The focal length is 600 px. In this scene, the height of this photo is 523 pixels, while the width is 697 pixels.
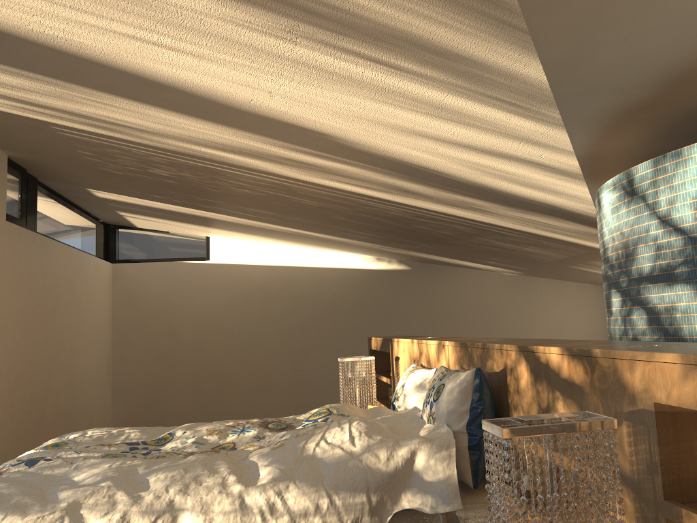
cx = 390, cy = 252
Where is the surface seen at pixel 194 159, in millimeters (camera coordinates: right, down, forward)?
(-1329, -628, 4075)

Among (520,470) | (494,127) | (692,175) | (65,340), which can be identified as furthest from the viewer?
(65,340)

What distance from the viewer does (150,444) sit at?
279cm

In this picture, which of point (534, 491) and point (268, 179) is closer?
point (534, 491)

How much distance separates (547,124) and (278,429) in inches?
76.2

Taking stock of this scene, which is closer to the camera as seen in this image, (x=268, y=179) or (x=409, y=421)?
(x=409, y=421)

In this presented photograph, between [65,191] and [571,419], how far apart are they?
5589 millimetres

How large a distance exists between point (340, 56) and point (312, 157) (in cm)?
142

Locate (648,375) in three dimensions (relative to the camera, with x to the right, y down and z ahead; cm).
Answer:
(58, 28, 135)

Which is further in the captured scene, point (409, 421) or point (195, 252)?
point (195, 252)

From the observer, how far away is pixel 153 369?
7.09 m

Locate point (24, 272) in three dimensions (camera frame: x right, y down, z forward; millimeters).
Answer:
(-2867, 159, 4715)

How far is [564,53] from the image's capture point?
221cm

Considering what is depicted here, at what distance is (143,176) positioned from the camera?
469 cm

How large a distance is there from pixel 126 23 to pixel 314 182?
2.13 meters

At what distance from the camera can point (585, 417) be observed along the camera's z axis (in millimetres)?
1278

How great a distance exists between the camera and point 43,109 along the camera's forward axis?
3.37m

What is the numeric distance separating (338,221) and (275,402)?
279cm

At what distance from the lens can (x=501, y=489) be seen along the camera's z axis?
1.15 m

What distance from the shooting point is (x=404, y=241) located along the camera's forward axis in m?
6.38

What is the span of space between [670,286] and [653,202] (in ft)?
1.22

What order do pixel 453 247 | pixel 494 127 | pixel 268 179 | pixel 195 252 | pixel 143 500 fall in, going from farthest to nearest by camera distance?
pixel 195 252
pixel 453 247
pixel 268 179
pixel 494 127
pixel 143 500

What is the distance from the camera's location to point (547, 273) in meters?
7.62
